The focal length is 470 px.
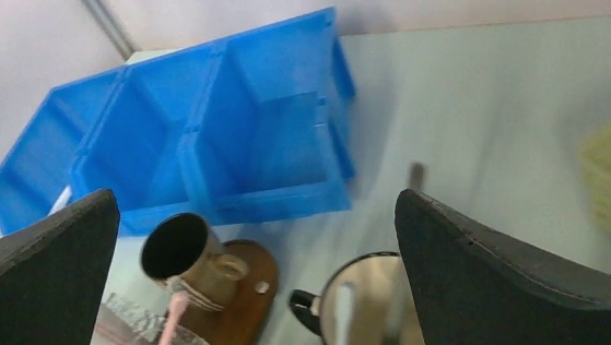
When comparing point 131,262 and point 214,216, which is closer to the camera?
point 214,216

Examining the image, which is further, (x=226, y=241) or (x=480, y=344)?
(x=226, y=241)

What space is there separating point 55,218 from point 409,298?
0.894ft

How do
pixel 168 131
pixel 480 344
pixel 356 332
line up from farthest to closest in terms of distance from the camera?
pixel 168 131 → pixel 356 332 → pixel 480 344

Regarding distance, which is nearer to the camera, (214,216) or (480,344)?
(480,344)

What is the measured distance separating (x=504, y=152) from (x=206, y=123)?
0.30 metres

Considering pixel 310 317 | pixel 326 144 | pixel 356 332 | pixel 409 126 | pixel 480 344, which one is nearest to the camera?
pixel 480 344

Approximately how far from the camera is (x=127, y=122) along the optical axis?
60.7cm

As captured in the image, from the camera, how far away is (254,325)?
0.42 meters

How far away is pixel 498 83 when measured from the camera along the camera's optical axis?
21.02 inches

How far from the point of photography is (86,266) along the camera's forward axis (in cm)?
11.9

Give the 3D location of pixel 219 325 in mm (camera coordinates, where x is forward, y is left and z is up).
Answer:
(427, 79, -138)

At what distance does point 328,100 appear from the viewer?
45.2cm

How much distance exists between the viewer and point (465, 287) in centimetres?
10.6

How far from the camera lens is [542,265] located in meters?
0.09

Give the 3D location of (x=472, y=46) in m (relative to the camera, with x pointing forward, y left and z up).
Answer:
(0.589, -0.203, 0.155)

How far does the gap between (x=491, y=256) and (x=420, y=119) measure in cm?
46.1

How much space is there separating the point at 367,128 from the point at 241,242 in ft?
0.66

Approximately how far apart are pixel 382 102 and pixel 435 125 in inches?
3.11

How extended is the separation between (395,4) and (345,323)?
52.2 cm

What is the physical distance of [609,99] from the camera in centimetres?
47.4

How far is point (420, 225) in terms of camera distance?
0.437 feet

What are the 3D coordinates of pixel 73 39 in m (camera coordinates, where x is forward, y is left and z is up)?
(0.866, 0.455, 0.261)
